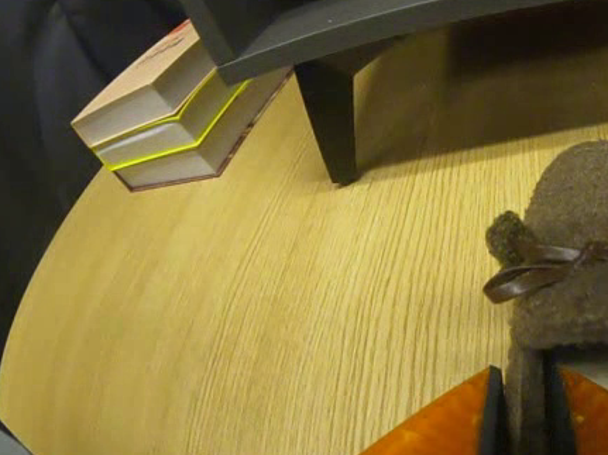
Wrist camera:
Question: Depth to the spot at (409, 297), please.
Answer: ~0.206 metres.

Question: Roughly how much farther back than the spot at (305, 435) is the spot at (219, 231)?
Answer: ~0.143 metres.

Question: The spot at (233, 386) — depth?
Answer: ~0.230 metres.

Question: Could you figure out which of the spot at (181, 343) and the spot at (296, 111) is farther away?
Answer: The spot at (296, 111).

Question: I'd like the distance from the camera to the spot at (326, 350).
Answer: ~0.213 metres.

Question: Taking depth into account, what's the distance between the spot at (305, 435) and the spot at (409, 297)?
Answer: ~0.089 metres.

